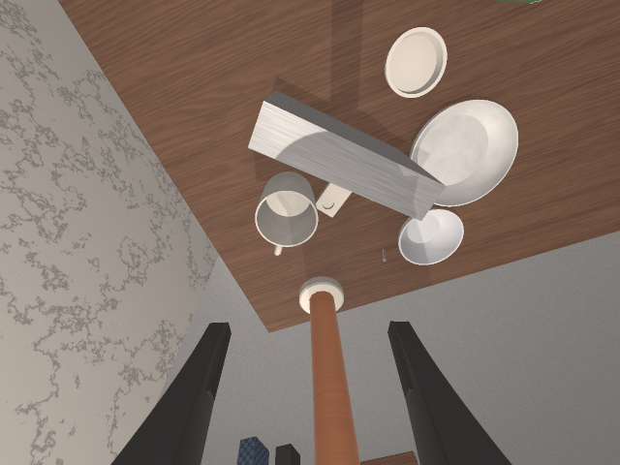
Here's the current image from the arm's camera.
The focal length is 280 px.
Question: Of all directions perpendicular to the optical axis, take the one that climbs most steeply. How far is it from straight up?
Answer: approximately 61 degrees

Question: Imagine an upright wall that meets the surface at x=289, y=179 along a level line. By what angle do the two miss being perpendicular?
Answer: approximately 88 degrees

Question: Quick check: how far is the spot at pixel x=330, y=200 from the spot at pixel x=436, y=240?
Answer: approximately 213 millimetres

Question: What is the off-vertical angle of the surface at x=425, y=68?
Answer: approximately 90 degrees

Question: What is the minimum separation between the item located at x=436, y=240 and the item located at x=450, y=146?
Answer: approximately 7 millimetres

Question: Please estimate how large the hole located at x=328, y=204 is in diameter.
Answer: approximately 20 millimetres

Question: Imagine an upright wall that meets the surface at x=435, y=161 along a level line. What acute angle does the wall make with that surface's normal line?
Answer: approximately 0 degrees

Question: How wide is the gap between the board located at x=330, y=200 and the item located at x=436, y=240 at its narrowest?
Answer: approximately 104 millimetres

